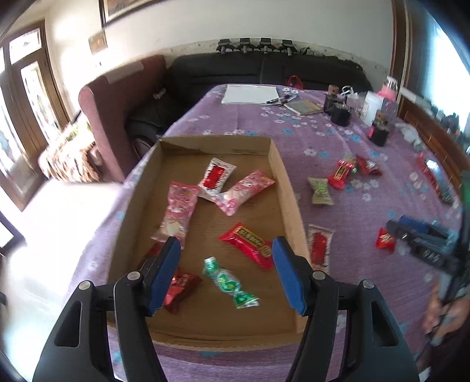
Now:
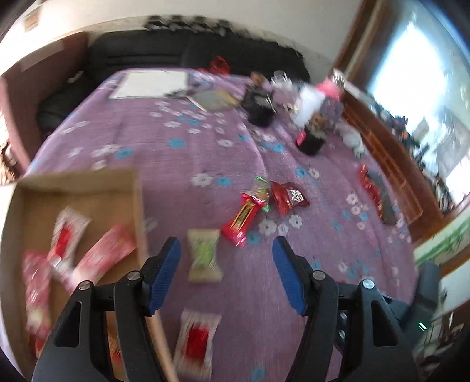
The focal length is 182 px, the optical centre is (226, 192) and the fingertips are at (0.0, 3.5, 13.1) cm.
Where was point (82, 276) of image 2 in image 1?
[233, 196]
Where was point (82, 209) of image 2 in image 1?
[225, 162]
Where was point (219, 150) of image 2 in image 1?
[317, 137]
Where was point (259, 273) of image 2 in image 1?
[356, 209]
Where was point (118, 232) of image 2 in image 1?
[260, 173]
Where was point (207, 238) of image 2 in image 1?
[321, 181]
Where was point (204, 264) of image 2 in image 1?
[321, 194]
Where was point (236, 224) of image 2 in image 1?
[337, 175]
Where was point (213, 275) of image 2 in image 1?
[327, 202]
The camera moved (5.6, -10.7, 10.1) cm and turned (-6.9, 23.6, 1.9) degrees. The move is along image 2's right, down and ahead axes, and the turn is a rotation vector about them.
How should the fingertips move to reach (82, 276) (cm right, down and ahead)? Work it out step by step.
In image 1: (233, 196)
Lens distortion: too large to triangulate
Estimated depth: about 12.3 cm
Right of the camera: about -14.2 cm
Down from the camera: about 8.3 cm
Offset = (right, down, depth) - fingertips = (-14.2, 8.3, 12.3) - (0.0, 3.5, 13.1) = (-14.2, 4.8, -0.8) cm
Would the fingertips close on that exact spot? no
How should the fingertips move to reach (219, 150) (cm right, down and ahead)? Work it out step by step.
In image 1: (317, 137)
Lens distortion: too large to triangulate
Estimated depth: about 30.1 cm
Right of the camera: about -1.1 cm
Down from the camera: about -7.2 cm
Offset = (right, down, depth) - fingertips = (-1.1, -7.2, 30.1) - (0.0, 3.5, 13.1) = (-1.1, -10.7, 17.0) cm
Would the fingertips close on that exact spot? no
